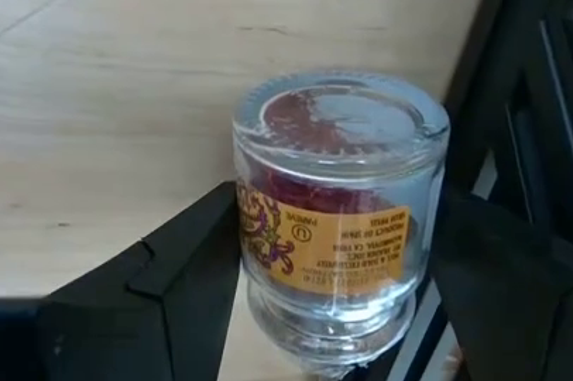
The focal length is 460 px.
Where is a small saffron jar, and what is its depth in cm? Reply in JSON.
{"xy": [342, 131], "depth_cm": 7.8}
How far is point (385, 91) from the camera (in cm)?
9.0
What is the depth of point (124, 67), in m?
0.095
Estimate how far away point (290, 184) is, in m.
0.073
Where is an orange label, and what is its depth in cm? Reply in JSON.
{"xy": [332, 254], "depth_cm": 7.5}
